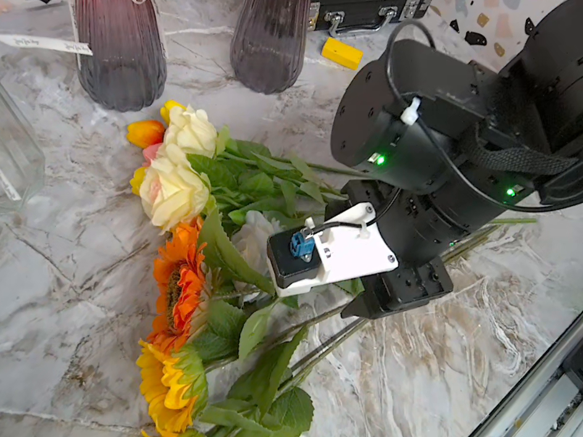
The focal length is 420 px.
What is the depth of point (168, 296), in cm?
35.6
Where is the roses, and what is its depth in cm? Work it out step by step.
Position in the image: (175, 189)
Edges: (151, 161), (188, 219)
Size in pixels = √((188 - 151)² + (219 - 161)²) = 69 px
True size ≈ 6.0 cm
Distance = focal length · true size / size in pixels = 420 · 6.0 / 69 = 36.5 cm
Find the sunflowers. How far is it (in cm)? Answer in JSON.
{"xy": [178, 290], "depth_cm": 34.0}
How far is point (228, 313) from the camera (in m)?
0.367
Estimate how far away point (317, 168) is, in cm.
53.1
